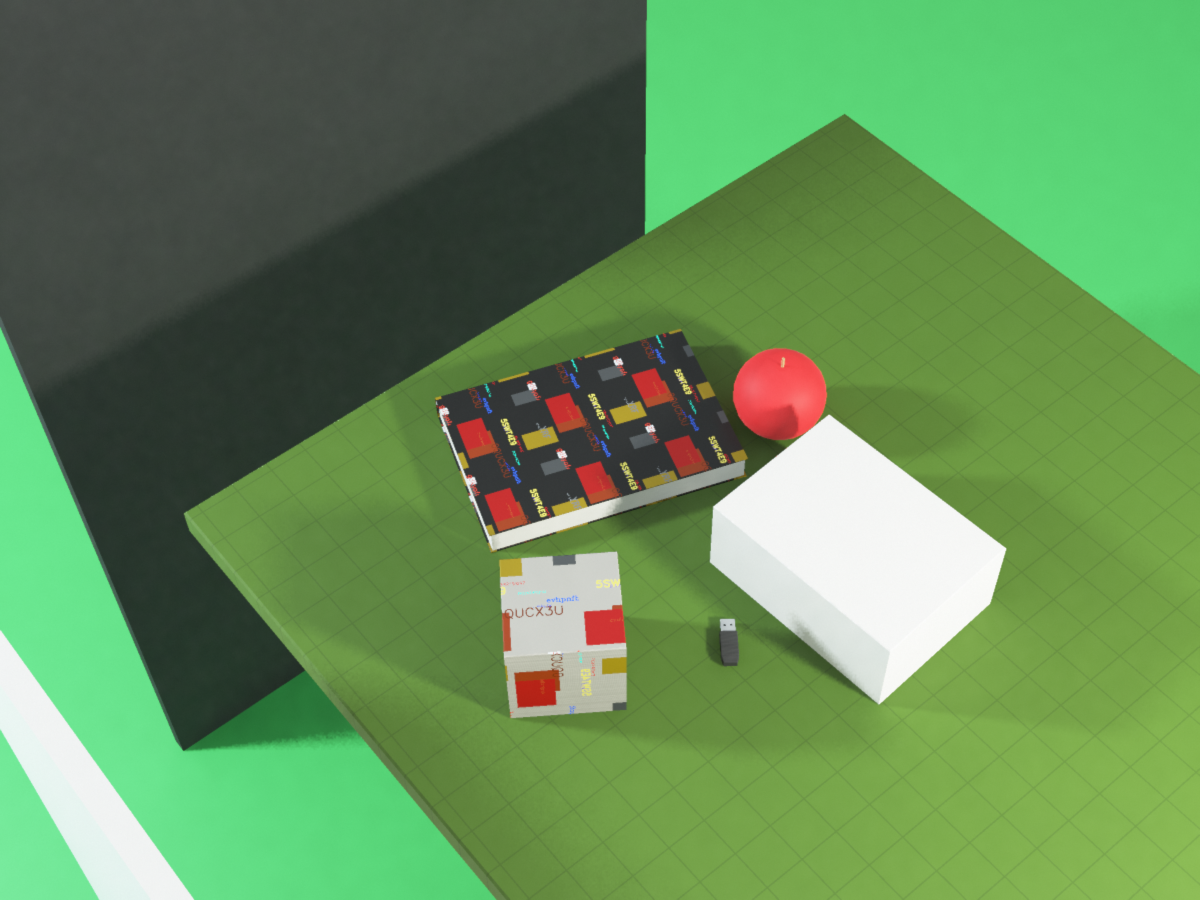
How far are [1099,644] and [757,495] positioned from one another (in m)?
0.30

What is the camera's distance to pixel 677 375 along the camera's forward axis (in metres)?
1.57

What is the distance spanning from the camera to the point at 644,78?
2.11m

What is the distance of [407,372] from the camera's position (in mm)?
2172

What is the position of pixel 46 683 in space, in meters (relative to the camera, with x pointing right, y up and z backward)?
(-0.764, -0.322, -2.444)

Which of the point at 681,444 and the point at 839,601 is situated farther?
the point at 681,444

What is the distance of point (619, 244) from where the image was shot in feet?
7.55

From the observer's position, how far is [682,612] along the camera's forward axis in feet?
4.76

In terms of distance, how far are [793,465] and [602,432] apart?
18.4 cm

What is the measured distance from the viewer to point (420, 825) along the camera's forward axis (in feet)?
7.56

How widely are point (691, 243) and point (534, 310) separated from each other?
172 millimetres

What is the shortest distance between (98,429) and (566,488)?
0.63 meters

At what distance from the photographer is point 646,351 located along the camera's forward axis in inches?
62.63

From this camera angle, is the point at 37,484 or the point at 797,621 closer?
the point at 797,621

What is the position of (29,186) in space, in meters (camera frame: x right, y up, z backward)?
(-0.521, 0.240, -1.615)

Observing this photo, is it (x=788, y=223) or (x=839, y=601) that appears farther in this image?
(x=788, y=223)

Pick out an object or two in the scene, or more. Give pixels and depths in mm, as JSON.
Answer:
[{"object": "box", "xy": [563, 634], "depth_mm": 1330}, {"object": "book", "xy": [589, 439], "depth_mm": 1530}]

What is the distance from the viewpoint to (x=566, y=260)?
7.364 feet
